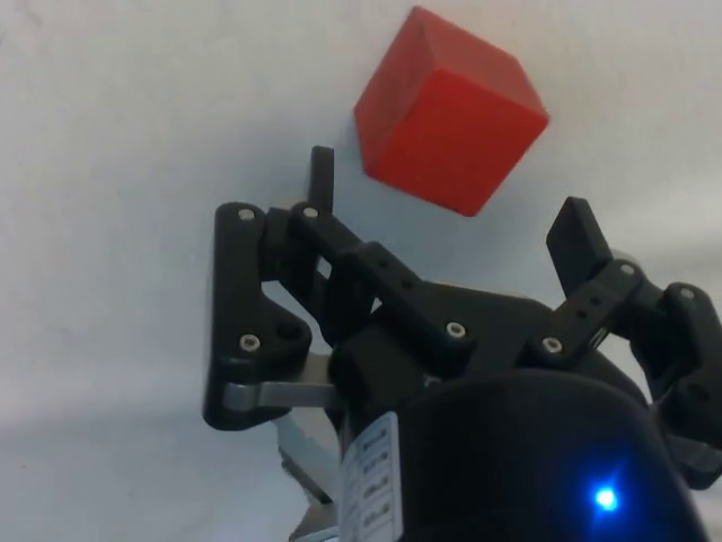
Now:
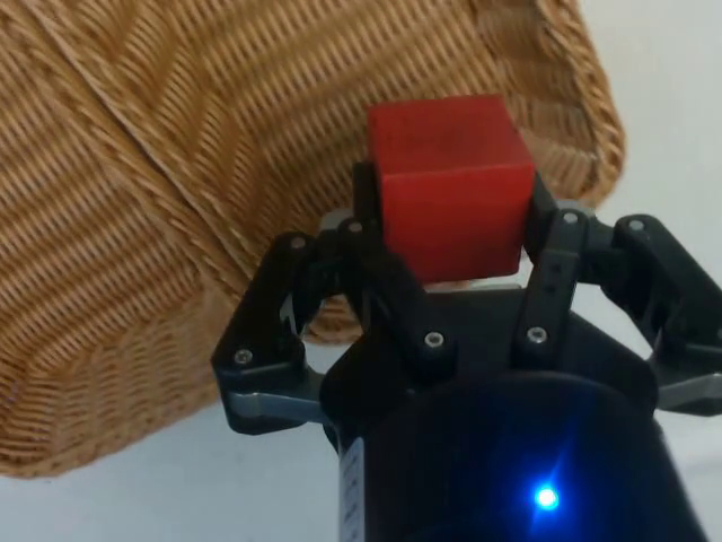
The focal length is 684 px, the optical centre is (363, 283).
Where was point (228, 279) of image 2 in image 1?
out of view
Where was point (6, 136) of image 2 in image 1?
out of view
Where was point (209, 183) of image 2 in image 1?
out of view
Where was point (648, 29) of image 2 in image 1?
out of view
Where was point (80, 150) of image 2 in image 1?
out of view
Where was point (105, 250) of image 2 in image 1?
out of view
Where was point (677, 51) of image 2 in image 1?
out of view
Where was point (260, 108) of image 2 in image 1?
out of view
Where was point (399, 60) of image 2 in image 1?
out of view
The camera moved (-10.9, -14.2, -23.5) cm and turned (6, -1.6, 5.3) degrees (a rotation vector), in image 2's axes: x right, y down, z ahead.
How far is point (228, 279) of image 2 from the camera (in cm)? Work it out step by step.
Same point in image 1: out of view, so can't triangulate
Depth: about 33.7 cm
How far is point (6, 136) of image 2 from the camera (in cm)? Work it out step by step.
Same point in image 1: out of view, so can't triangulate
Depth: about 34.4 cm
